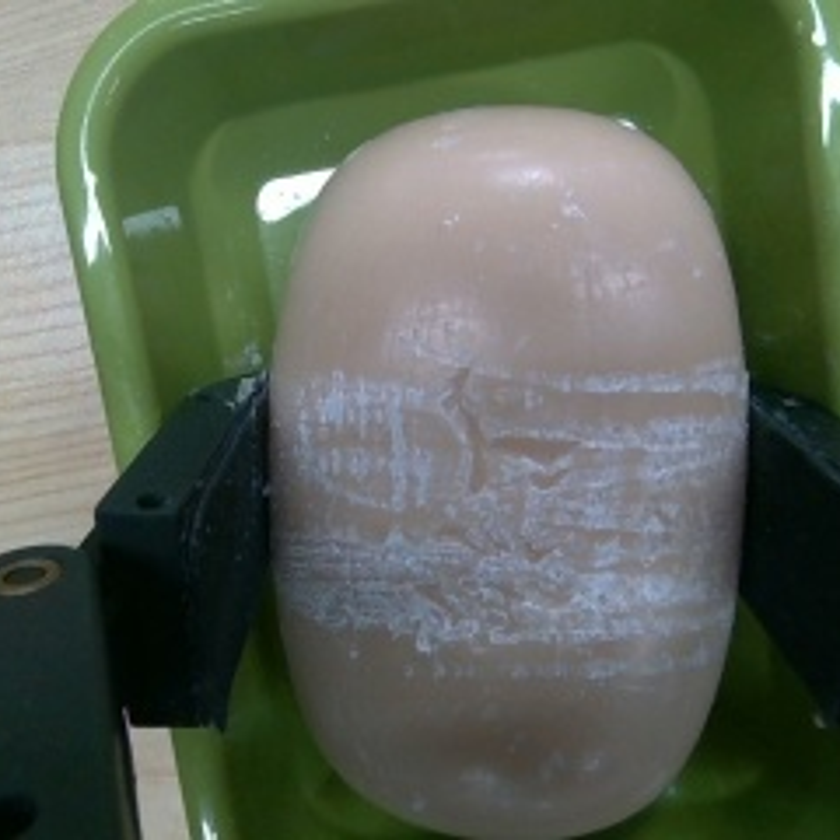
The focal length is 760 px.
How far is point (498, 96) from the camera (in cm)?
9.3
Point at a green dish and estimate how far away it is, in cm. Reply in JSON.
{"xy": [232, 92], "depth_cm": 9.8}
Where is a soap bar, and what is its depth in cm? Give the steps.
Location: (512, 376)
Endpoints: (274, 472), (743, 472)
Size in pixels = 743 - 274 = 469 px
Actual size ≈ 5.1 cm
Distance = focal length × actual size / size in pixels = 760 × 5.1 / 469 = 8.3 cm
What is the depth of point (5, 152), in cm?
12.5
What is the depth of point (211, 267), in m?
0.107
